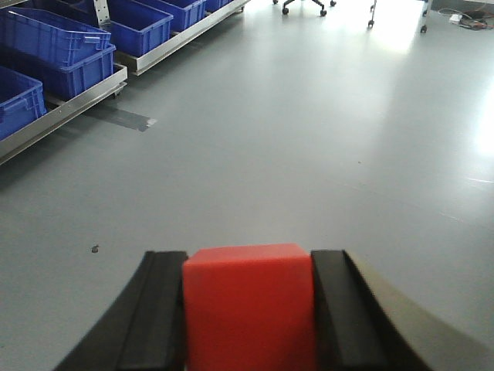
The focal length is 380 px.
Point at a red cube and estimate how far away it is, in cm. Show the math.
Pixel: (249, 294)
Edges: (185, 312), (313, 306)
Apparent span = √((313 - 185)² + (312 - 306)²) = 128 px
True span ≈ 3.4 cm
Distance = focal length · true span / apparent span = 380 · 3.4 / 128 = 10.1 cm
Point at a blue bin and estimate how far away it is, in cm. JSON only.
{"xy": [21, 92], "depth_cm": 165.6}
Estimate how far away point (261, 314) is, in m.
0.100
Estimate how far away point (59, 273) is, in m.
1.308
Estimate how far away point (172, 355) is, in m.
0.079
